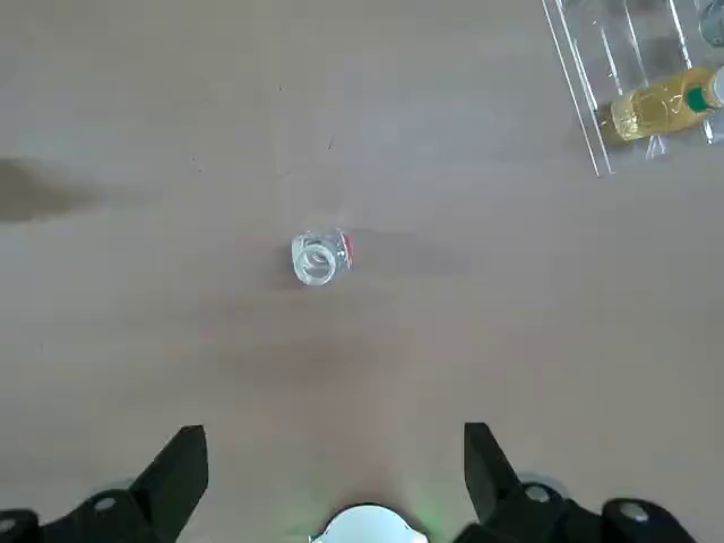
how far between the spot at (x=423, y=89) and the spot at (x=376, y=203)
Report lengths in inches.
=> 6.5
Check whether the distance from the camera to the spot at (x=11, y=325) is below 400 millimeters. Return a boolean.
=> false
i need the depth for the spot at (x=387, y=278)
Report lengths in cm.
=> 63.8
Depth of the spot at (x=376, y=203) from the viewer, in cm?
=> 62.0
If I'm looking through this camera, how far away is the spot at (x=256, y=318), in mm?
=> 647
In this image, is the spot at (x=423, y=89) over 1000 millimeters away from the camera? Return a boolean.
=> false
